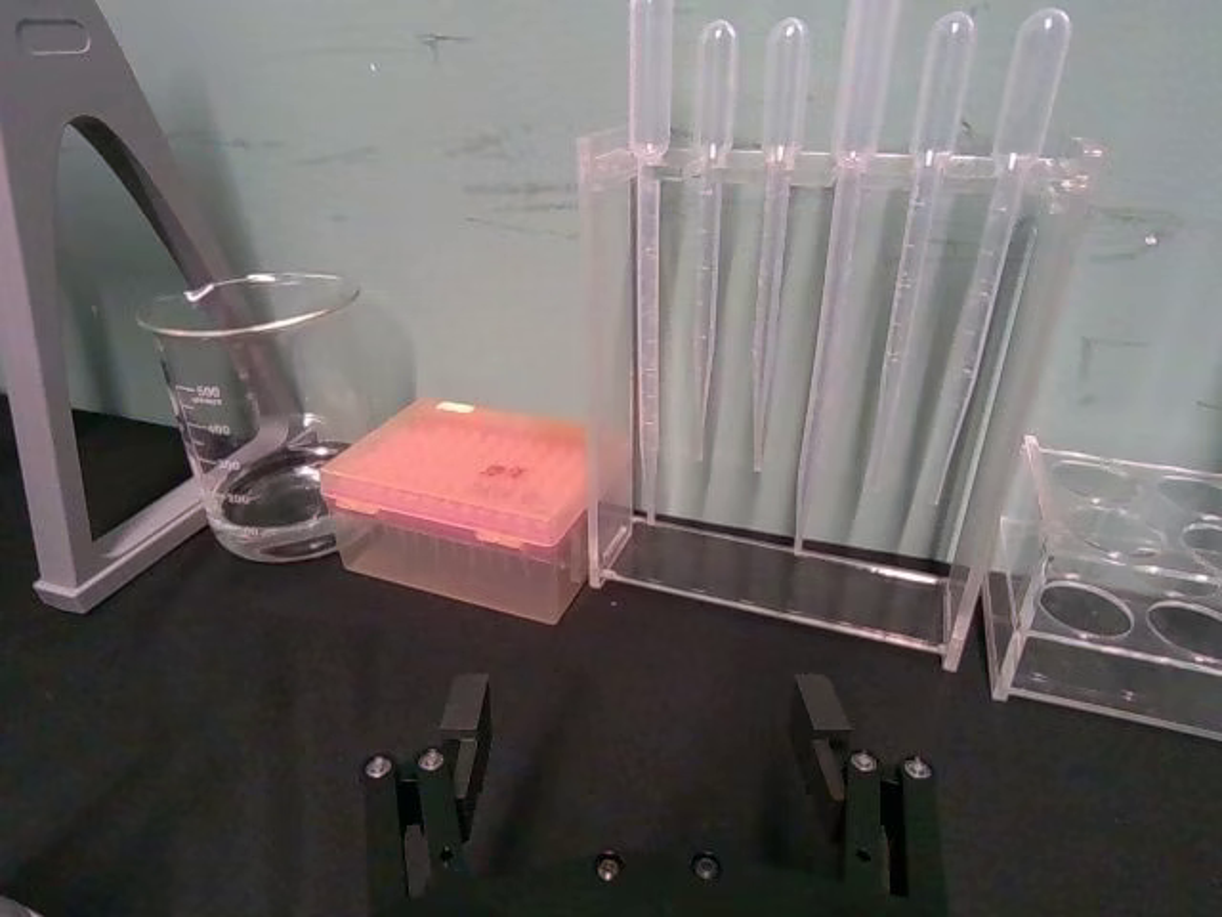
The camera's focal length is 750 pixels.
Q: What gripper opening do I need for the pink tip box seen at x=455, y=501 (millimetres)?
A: About 118 millimetres.
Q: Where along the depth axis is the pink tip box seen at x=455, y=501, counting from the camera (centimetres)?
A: About 31.0 centimetres.
